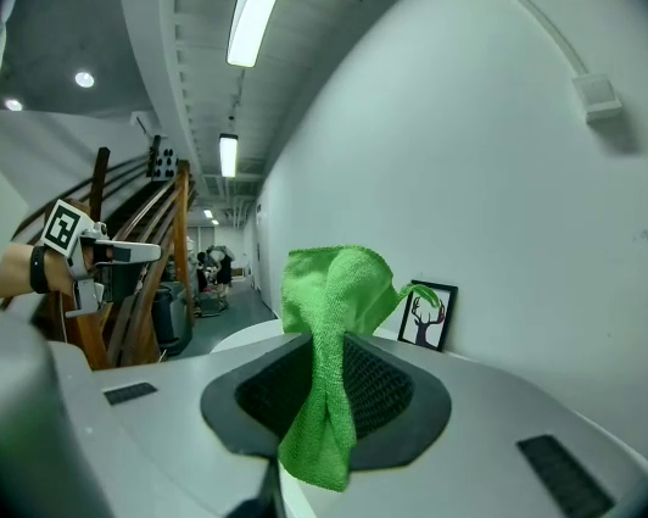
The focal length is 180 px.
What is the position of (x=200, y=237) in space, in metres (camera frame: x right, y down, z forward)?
(-3.191, -0.529, 4.257)

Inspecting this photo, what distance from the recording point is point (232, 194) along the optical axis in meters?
3.747

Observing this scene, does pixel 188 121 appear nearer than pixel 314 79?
No

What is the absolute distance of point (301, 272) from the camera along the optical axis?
13.1cm

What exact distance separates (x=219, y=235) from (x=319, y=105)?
14.323 feet

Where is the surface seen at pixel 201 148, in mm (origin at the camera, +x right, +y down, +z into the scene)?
(-1831, -1607, 2179)

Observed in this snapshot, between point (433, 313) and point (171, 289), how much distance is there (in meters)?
2.251

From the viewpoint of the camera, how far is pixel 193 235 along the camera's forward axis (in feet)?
13.359

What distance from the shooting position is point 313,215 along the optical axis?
3.978ft

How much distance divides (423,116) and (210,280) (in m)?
4.278

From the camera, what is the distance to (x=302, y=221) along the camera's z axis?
139.3 cm

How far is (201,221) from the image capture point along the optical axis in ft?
13.635

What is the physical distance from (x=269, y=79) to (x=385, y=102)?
4.573 ft

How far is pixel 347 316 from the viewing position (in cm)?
11.4

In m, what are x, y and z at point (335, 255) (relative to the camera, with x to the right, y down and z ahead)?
(0.008, -0.002, 0.127)

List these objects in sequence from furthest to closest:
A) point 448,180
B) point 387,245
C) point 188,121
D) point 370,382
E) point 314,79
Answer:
1. point 188,121
2. point 314,79
3. point 387,245
4. point 448,180
5. point 370,382

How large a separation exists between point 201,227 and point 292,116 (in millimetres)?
4015

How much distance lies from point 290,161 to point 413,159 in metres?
1.394

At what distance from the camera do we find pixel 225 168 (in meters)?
2.291

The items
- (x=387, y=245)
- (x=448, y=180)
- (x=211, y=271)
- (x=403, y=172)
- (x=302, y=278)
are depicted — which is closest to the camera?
(x=302, y=278)

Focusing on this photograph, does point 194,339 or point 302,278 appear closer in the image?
point 302,278

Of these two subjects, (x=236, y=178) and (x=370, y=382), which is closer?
(x=370, y=382)

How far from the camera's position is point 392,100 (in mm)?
522
